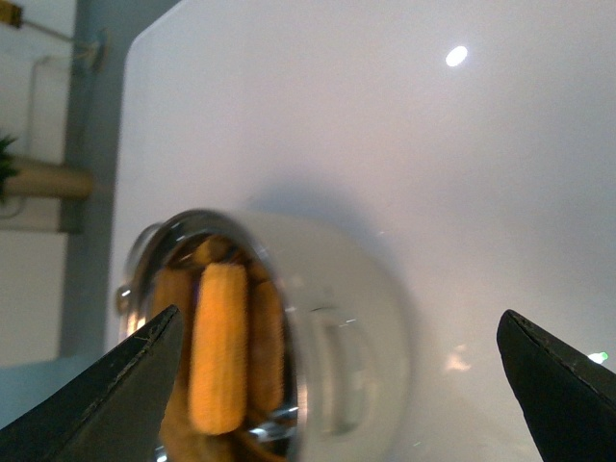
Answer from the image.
(1) Estimate the true distance between the point at (362, 100) and the point at (151, 89).
Solution: 45.1 centimetres.
(2) what depth is the point at (338, 384) at
Solution: 22.0 centimetres.
(3) How far away from the viewer does the point at (240, 64) sit?
Solution: 51.0 centimetres.
(4) Can you estimate how far the point at (190, 57) is from the point at (338, 384)?
Solution: 55.6 centimetres.
(5) Give me the depth of the point at (190, 57).
Solution: 59.1 centimetres.
(6) So which is further, the point at (151, 89) or the point at (175, 346)?
Solution: The point at (151, 89).
(7) What's the straight distance from the point at (240, 64) over to the point at (175, 346)?
Solution: 49.0 centimetres.
(8) From this vantage point, how far off is the point at (362, 100)?
Solution: 38.0 centimetres.
